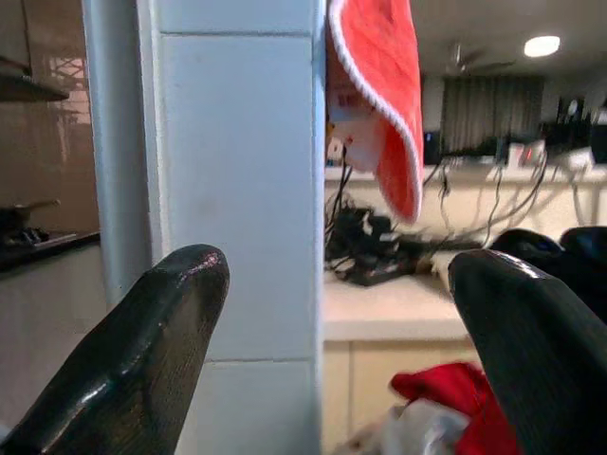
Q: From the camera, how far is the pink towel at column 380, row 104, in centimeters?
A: 34.0
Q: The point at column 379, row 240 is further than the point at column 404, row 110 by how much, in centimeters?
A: 56.0
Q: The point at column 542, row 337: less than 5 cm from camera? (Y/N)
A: N
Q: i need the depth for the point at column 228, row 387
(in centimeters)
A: 36.1
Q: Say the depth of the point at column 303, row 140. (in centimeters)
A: 32.9
